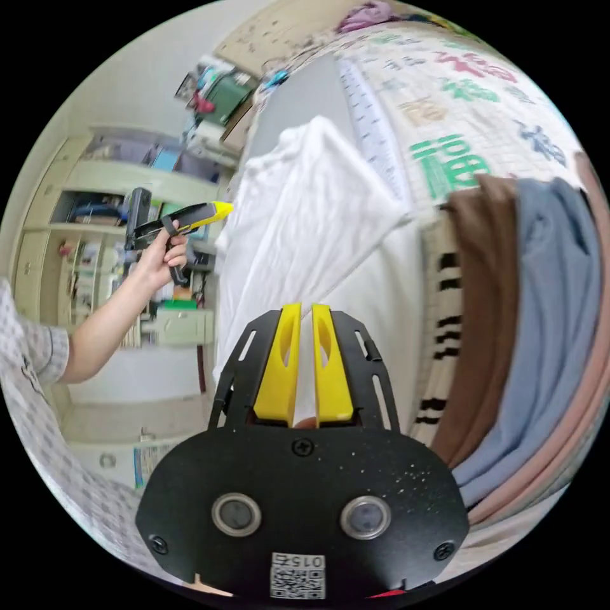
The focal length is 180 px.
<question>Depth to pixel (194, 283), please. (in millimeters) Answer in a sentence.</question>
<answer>The camera is 2237mm from pixel (194, 283).</answer>
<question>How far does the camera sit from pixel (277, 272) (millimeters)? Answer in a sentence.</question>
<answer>Its depth is about 304mm.</answer>
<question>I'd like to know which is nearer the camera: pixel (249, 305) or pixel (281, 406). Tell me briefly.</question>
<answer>Closer: pixel (281, 406)</answer>
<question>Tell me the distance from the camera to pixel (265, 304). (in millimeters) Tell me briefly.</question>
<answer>325mm from the camera.</answer>
